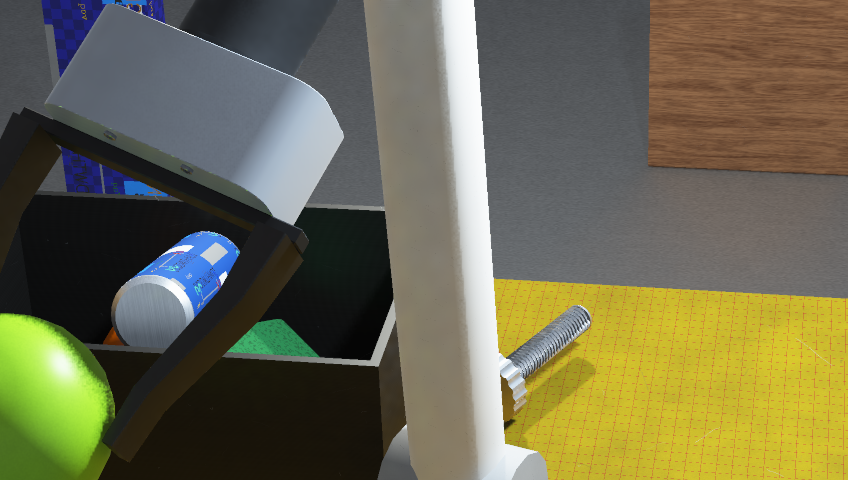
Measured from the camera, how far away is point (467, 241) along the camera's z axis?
1022 millimetres

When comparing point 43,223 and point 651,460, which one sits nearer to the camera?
point 651,460

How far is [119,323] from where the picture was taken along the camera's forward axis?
1.279 metres

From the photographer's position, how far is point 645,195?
3589mm

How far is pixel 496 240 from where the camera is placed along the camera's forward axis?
3.466 metres

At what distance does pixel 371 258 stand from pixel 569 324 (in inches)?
5.64

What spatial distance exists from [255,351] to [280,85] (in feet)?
2.020

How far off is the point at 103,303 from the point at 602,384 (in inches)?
13.94

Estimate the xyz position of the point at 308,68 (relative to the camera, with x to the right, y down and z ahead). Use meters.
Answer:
(-0.229, -0.340, 4.131)

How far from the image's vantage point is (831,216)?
11.464 ft

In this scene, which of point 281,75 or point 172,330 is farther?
point 172,330

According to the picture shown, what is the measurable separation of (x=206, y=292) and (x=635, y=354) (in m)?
0.318

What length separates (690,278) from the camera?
3327 mm

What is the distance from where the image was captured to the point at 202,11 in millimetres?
771

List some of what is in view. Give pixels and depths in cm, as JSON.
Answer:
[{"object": "can", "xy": [172, 290], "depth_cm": 126.9}]

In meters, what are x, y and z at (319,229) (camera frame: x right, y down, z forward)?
(-0.070, -0.007, 1.402)

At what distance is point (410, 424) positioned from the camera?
109.6 centimetres

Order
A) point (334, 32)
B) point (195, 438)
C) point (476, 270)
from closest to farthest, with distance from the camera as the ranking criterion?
point (476, 270) → point (195, 438) → point (334, 32)
